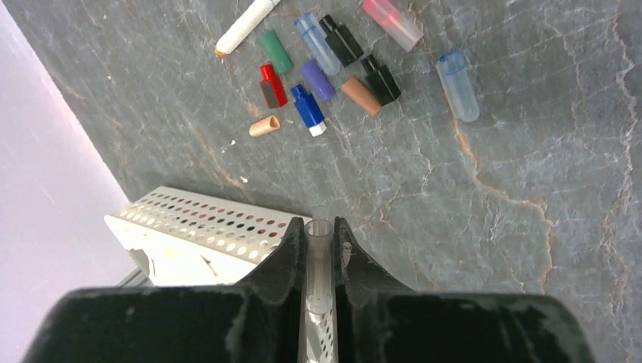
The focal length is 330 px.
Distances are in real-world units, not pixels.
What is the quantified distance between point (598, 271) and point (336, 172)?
0.671 ft

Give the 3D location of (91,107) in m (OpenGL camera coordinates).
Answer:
(-0.323, 0.103, -0.447)

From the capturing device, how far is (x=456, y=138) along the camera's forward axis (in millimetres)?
220

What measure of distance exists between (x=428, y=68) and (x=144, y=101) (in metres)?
0.324

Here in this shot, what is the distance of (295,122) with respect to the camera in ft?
0.923

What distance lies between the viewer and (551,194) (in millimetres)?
210

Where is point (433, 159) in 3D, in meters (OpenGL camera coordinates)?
(0.078, 0.016, -0.238)

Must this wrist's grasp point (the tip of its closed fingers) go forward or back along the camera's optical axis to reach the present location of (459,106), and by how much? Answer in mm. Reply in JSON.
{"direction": "forward", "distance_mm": 50}

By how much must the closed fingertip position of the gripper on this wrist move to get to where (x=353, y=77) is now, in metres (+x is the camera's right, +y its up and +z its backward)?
(0.021, 0.092, -0.078)

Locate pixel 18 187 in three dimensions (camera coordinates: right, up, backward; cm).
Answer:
(-43.9, -0.7, -46.2)

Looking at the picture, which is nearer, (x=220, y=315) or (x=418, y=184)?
(x=220, y=315)

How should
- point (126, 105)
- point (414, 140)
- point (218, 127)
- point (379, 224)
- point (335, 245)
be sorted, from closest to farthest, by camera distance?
point (335, 245) < point (414, 140) < point (379, 224) < point (218, 127) < point (126, 105)

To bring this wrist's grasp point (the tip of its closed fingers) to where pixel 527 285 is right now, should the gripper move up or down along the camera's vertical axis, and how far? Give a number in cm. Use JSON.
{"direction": "down", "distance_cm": 6.4}

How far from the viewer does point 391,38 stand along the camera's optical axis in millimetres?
204

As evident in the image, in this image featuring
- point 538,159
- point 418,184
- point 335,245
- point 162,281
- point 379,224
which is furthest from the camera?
point 162,281

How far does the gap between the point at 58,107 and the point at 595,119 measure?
63.3 cm

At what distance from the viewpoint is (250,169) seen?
1.153 feet

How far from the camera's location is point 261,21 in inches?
9.53

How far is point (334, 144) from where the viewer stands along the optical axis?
275mm

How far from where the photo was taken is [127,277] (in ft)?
2.032

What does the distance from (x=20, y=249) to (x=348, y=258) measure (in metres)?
0.596

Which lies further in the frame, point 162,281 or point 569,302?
point 162,281

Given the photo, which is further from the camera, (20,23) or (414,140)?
(20,23)

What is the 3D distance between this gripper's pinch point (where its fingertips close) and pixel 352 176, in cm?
14.0

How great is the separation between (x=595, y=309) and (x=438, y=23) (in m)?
0.238

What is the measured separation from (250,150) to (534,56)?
9.81 inches

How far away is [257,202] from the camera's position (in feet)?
1.241
